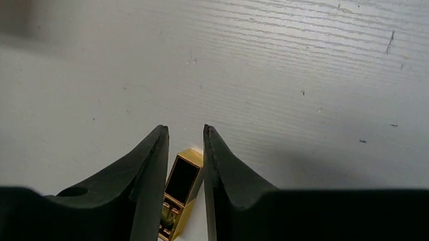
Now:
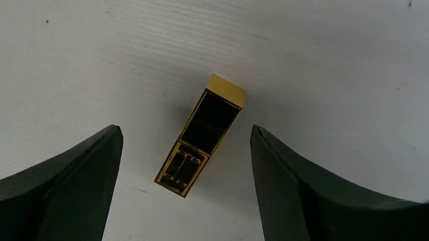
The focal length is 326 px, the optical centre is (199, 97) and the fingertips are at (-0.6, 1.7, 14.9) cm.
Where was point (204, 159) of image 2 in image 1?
[180, 209]
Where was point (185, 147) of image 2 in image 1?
[168, 200]
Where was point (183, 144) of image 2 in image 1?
[167, 197]
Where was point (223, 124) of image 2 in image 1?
[190, 180]
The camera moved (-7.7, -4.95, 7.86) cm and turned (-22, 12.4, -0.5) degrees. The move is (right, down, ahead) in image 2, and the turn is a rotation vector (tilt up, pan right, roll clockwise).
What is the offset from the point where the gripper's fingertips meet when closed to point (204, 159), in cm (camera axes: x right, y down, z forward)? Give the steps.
Match in image 1: (180, 209)
Lens distortion: small
Corrected for the turn = (180, 209) rotated by (22, -12.4, 0.5) degrees = (109, 80)
Disparity in x = 109 - 204 = -95 px
Pixels from centre = 109 - 199 = -90 px
Depth = (focal length * move right - pixels from centre * move ahead) / disparity = (326 * (-7.7) - (-90) * 7.86) / (-95) = (-2510.2 - (-707.4)) / (-95) = -1802.8 / (-95) = 19.0 cm
Right of the camera = (x - centre x) * depth / focal length = (204 - 199) * 19.0 / 326 = 0.3 cm
Down from the camera = (y - centre y) * depth / focal length = (159 - 97) * 19.0 / 326 = 3.6 cm
From the fingertips = (right, down, depth) - fingertips = (0.3, 3.6, 19.0) - (-0.6, 1.7, 14.9) = (0.9, 1.9, 4.1) cm
If I closed now, would that point be between the fingertips? no
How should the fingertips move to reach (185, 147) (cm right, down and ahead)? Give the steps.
Match in image 1: (168, 200)
Lens distortion: small
Corrected for the turn = (168, 200) rotated by (22, -12.4, 0.5) degrees = (96, 72)
Disparity in x = 96 - 185 = -89 px
Pixels from centre = 96 - 199 = -103 px
Depth = (focal length * move right - pixels from centre * move ahead) / disparity = (326 * (-7.7) - (-103) * 7.86) / (-89) = (-2510.2 - (-809.58)) / (-89) = -1700.62 / (-89) = 19.1 cm
Right of the camera = (x - centre x) * depth / focal length = (185 - 199) * 19.1 / 326 = -0.8 cm
Down from the camera = (y - centre y) * depth / focal length = (147 - 97) * 19.1 / 326 = 2.9 cm
From the fingertips = (right, down, depth) - fingertips = (-0.8, 2.9, 19.1) - (-0.6, 1.7, 14.9) = (-0.2, 1.2, 4.2) cm
If I closed now, would that point be between the fingertips? no
